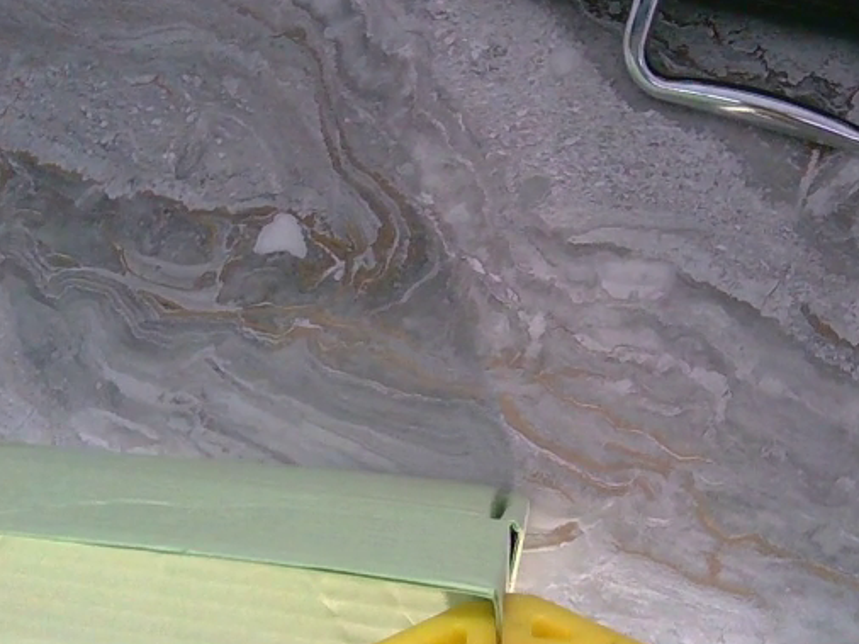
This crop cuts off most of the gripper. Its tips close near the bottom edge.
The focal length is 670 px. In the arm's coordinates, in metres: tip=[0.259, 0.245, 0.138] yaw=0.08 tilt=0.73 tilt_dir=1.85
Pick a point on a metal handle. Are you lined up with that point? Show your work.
Metal handle: at (766, 111)
Spot straight below the gripper: (566, 597)
Gap right in the picture ≈ 0.078 m
Gap up in the picture ≈ 0.157 m
Picture right, in the arm's axes = (cos(yaw), sin(yaw)) = (cos(0.08), sin(0.08)) = (0.997, 0.080)
Picture up, in the arm's axes = (-sin(yaw), cos(yaw)) = (-0.080, 0.997)
Move = gap right × picture right + gap up × picture up = 0.078 × (0.997, 0.080) + 0.157 × (-0.080, 0.997) = (0.065, 0.163) m
Goal = tip + move = (0.259, 0.245) + (0.065, 0.163) = (0.324, 0.408) m
Distance to move = √(0.065² + 0.163²) = 0.175 m
Lined up (within 0.02 m)? 0.175 ≥ 0.02, so no
